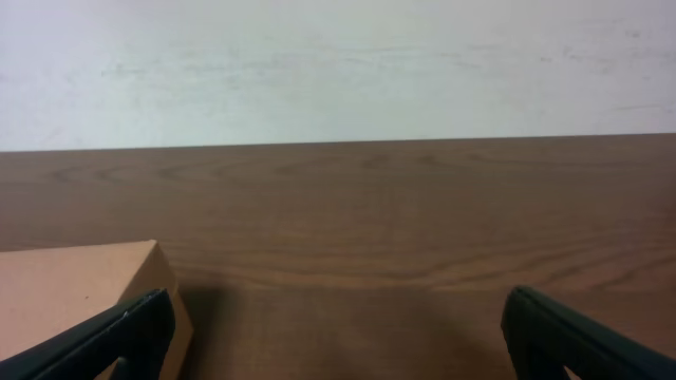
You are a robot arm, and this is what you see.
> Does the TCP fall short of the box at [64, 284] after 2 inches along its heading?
yes
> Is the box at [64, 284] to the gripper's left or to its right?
left
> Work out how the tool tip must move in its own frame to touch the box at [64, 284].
left 6.3 inches, down 2.5 inches, forward 3.4 inches
